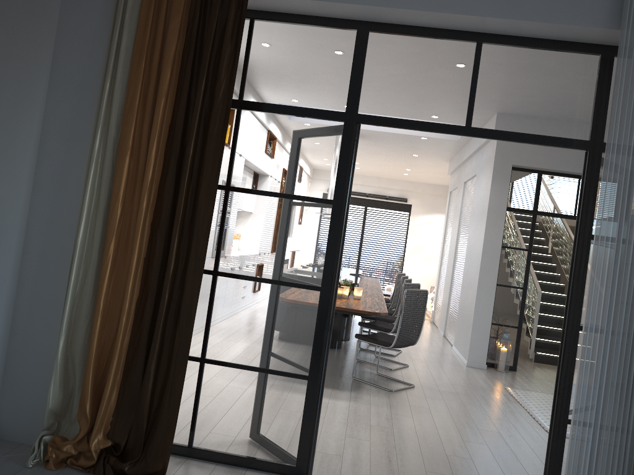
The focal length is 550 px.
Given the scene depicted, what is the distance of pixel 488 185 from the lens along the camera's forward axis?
741 centimetres

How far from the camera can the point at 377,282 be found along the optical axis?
356 inches

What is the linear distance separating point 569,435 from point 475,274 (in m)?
4.49

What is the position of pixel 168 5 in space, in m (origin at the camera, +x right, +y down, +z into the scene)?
(-0.84, -1.23, 3.09)

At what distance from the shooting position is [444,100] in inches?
126

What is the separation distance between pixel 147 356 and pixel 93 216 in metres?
0.84

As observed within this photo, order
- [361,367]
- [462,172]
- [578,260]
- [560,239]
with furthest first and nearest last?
1. [560,239]
2. [462,172]
3. [361,367]
4. [578,260]

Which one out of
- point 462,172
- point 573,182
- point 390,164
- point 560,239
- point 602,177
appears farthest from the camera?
point 390,164

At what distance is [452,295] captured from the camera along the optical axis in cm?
929

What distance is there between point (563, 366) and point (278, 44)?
97.5 inches

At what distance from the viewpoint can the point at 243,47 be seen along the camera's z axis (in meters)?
3.32

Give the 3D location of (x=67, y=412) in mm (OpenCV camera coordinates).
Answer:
(-1397, 1059, 3070)

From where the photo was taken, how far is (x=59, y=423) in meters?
3.07

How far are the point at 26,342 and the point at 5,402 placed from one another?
366mm

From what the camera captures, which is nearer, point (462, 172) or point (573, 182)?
point (573, 182)

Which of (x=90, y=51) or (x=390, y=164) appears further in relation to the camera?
(x=390, y=164)

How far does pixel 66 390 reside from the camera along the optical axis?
9.95 feet

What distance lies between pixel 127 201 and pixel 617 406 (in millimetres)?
2787

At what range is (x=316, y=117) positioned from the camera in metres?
3.25

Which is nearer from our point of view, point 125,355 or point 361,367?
point 125,355

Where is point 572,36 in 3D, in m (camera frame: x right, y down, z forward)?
(1.42, -1.04, 3.05)

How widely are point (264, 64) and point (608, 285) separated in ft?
7.44

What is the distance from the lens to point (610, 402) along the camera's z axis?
2.79m
